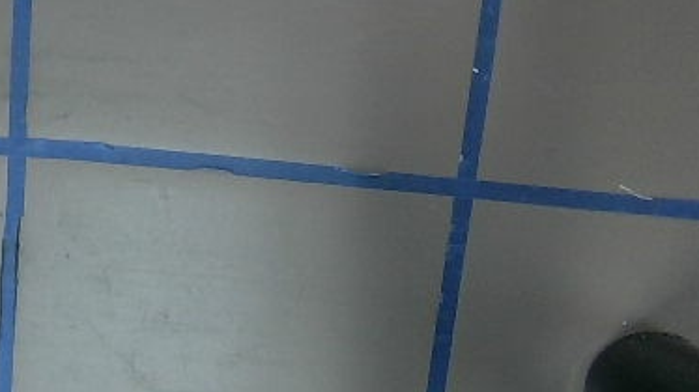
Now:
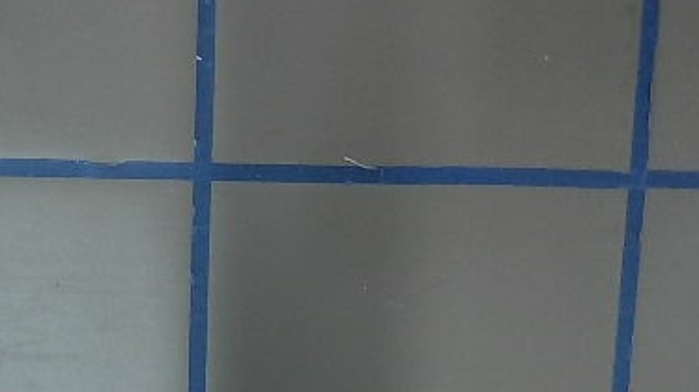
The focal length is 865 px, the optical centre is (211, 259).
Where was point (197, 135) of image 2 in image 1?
[463, 150]
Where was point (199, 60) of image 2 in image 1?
[475, 73]
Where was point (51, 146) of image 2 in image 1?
[310, 150]
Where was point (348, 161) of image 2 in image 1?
[623, 189]
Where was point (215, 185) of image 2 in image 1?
[477, 203]
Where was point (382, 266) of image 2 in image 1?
[646, 301]
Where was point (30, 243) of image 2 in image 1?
[278, 247]
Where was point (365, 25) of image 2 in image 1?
[660, 45]
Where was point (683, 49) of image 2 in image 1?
out of view
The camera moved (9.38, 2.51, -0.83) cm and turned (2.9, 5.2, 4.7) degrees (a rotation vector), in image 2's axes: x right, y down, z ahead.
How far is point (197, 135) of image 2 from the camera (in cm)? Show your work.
Match in image 1: (463, 150)
Lens distortion: small
Without the rotation = (463, 150) rotated by (-2.9, -5.2, -4.7) degrees = (371, 180)
Parallax in x = 371 - 197 = 174 px
Pixels from centre = 371 - 211 = 160 px
Depth = (focal length * move right - pixels from centre * move ahead) / parallax = (865 * 9.38 - 160 * (-0.83)) / 174 = (8113.7 - (-132.8)) / 174 = 8246.5 / 174 = 47.4 cm
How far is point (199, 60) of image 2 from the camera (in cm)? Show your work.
Match in image 1: (475, 73)
Lens distortion: small
Without the rotation = (475, 73) rotated by (-2.9, -5.2, -4.7) degrees = (375, 105)
Parallax in x = 375 - 199 = 176 px
Pixels from centre = 375 - 211 = 164 px
Depth = (focal length * move right - pixels from centre * move ahead) / parallax = (865 * 9.38 - 164 * (-0.83)) / 176 = (8113.7 - (-136.12)) / 176 = 8249.82 / 176 = 46.9 cm
